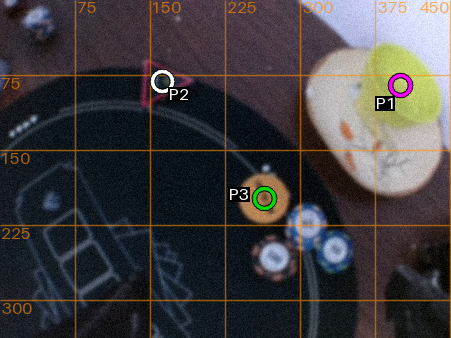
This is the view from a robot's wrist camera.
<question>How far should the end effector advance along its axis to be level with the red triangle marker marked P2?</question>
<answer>21.9 cm</answer>
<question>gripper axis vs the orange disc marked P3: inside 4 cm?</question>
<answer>No</answer>
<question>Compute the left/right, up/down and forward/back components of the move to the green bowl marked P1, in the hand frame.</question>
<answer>Right by 17.5 cm / up by 1.5 cm / forward by 28.2 cm</answer>
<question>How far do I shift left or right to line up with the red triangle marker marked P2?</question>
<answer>Left by 11.3 cm</answer>
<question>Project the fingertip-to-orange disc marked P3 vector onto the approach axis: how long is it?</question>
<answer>15.9 cm</answer>
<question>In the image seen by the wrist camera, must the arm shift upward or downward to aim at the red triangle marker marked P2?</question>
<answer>Up</answer>
